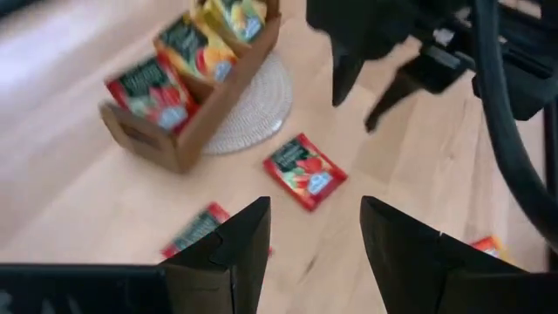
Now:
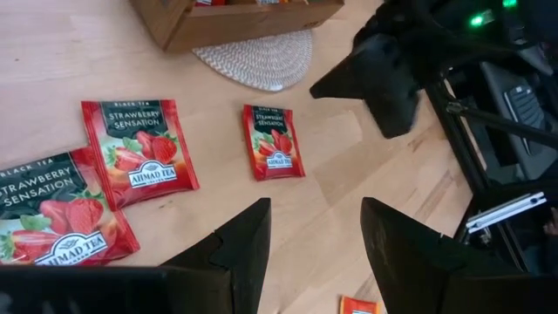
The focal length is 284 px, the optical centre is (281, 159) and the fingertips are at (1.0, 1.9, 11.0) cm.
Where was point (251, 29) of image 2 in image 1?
[227, 103]
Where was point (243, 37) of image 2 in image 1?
[227, 111]
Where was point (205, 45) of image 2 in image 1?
[206, 142]
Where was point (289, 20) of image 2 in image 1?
[249, 64]
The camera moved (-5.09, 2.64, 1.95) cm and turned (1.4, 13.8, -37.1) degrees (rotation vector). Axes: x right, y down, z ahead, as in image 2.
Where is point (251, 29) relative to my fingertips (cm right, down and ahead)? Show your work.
In image 1: (227, 103)
Lens distortion: small
With the camera's turn undone = (227, 103) rotated by (-1.4, -13.8, 37.1) degrees = (204, 62)
Disparity in x = 204 - 251 = -47 px
Pixels from centre = 204 - 281 = -77 px
Depth = (focal length * move right - pixels from centre * move ahead) / disparity = (284 * (-5.09) - (-77) * 1.95) / (-47) = (-1445.56 - (-150.15)) / (-47) = -1295.41 / (-47) = 27.6 cm
Right of the camera ≈ -3.0 cm
Down from the camera ≈ -12.9 cm
From the fingertips = (right, down, depth) - fingertips = (-3.0, -12.9, 27.6) - (1.0, 1.9, 11.0) = (-4.0, -14.8, 16.6) cm
Between the fingers? no
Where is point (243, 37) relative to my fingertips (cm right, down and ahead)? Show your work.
In image 1: (227, 111)
Lens distortion: small
With the camera's turn undone = (227, 111) rotated by (-1.4, -13.8, 37.1) degrees = (198, 69)
Disparity in x = 198 - 243 = -45 px
Pixels from centre = 198 - 281 = -83 px
Depth = (focal length * move right - pixels from centre * move ahead) / disparity = (284 * (-5.09) - (-83) * 1.95) / (-45) = (-1445.56 - (-161.85)) / (-45) = -1283.71 / (-45) = 28.5 cm
Right of the camera = (x - centre x) * depth / focal length = (243 - 281) * 28.5 / 284 = -3.8 cm
Down from the camera = (y - centre y) * depth / focal length = (37 - 159) * 28.5 / 284 = -12.2 cm
From the fingertips = (right, down, depth) - fingertips = (-3.8, -12.2, 28.5) - (1.0, 1.9, 11.0) = (-4.8, -14.1, 17.5) cm
Between the fingers? no
